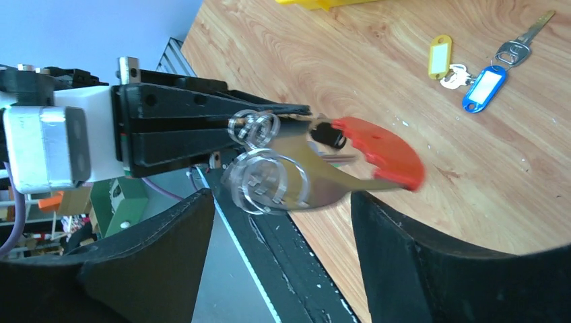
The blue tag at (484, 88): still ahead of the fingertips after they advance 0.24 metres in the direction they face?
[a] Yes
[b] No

[b]

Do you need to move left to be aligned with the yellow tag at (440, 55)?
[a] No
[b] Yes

[a]

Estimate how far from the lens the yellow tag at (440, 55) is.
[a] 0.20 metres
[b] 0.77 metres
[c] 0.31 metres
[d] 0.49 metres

[c]

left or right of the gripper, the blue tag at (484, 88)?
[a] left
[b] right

[b]

